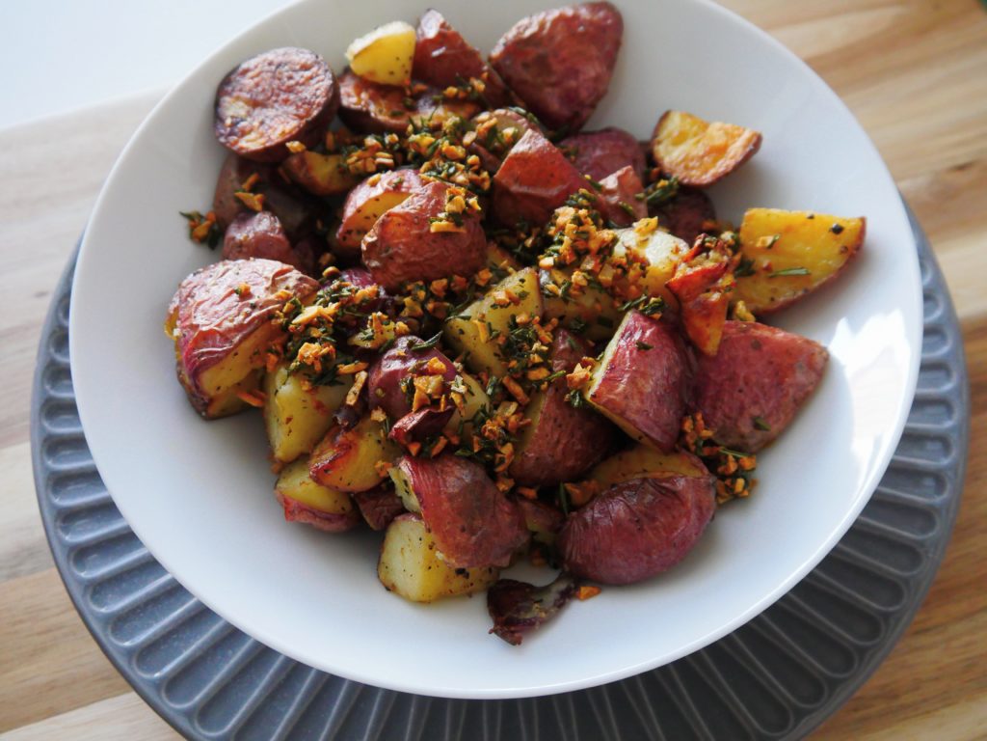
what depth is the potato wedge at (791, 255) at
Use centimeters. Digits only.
38.3
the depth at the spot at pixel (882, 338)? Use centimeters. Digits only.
36.6
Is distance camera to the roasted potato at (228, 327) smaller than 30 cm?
No
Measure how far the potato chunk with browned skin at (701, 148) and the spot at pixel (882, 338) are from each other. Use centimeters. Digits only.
8.3
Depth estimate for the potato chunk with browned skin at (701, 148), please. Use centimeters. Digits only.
40.6
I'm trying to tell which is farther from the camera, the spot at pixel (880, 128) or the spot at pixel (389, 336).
spot at pixel (880, 128)
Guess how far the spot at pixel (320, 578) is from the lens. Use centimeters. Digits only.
36.3
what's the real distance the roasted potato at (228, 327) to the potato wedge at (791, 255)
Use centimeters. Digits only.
15.9
